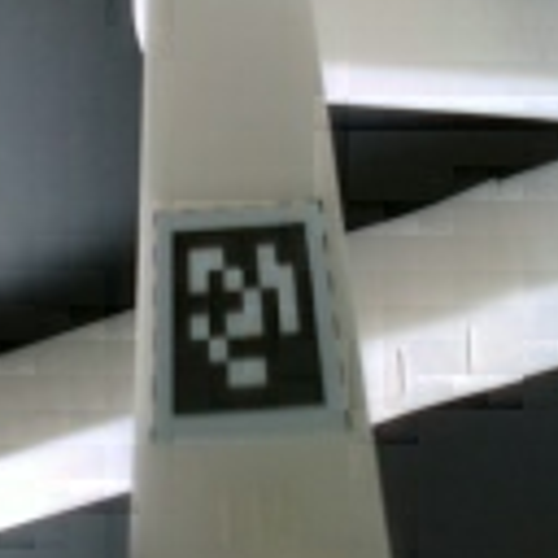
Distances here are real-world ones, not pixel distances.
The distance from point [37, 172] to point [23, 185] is 0.006 meters.
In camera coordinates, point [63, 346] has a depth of 0.244 meters.
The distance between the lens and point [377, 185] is 0.228 meters.
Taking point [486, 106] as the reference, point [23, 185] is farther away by 0.041 meters.
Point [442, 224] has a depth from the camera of 0.227 meters.
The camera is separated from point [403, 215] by 0.233 meters.
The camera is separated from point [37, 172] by 0.220 meters.
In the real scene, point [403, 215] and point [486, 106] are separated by 0.055 meters, point to point.
